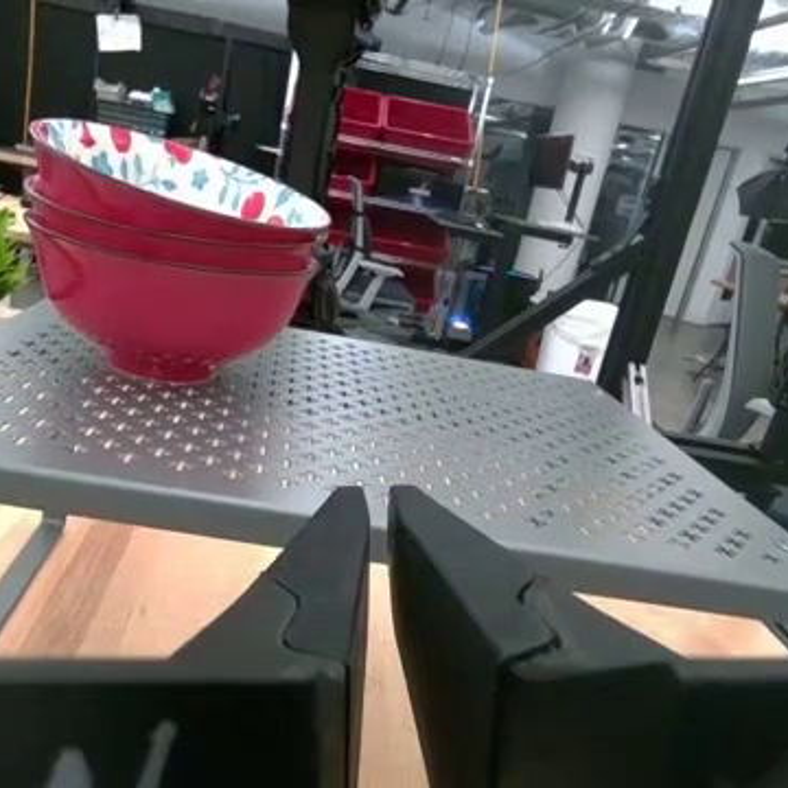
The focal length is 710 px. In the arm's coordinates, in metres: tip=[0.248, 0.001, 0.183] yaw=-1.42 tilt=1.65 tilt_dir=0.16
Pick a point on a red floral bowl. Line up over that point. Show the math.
Red floral bowl: at (143, 198)
Where the gripper would land: below the picture
Offset right in the picture ~ -0.075 m
Offset up in the picture ~ 0.137 m
Picture right, in the arm's axes = (cos(yaw), sin(yaw)) = (cos(-1.42), sin(-1.42)) = (0.150, -0.989)
Picture up, in the arm's axes = (-sin(yaw), cos(yaw)) = (0.989, 0.150)
Move = offset right * picture right + offset up * picture up = -0.075 * (0.150, -0.989) + 0.137 * (0.989, 0.150) = (0.124, 0.095) m
Target = tip + move = (0.248, 0.001) + (0.124, 0.095) = (0.372, 0.096) m
Length of the move = sqrt(0.124**2 + 0.095**2) = 0.156 m
Already lined up (within 0.02 m)? 0.156 >= 0.02, so no
